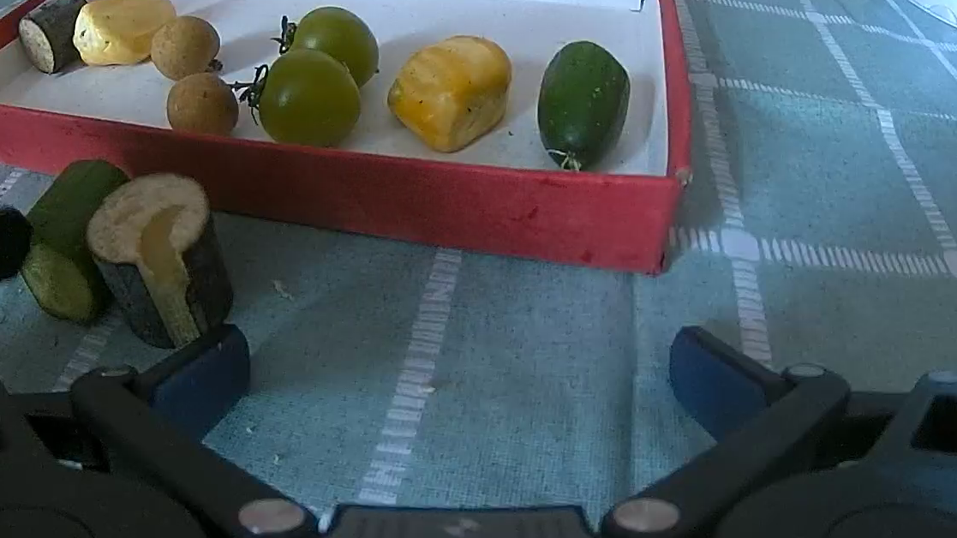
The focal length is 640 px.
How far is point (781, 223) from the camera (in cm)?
19.5
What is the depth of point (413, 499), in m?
0.124
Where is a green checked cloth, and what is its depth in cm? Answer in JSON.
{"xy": [908, 196], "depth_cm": 20.6}
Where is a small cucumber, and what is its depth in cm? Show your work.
Pixel: (585, 88)
Edges: (539, 98), (625, 115)
Span in the image = sqrt((625 - 539)**2 + (115 - 98)**2) = 88 px
Physical span ~ 2.9 cm
Distance = focal length * physical span / span in the image = 640 * 2.9 / 88 = 21.1 cm
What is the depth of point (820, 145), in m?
0.232
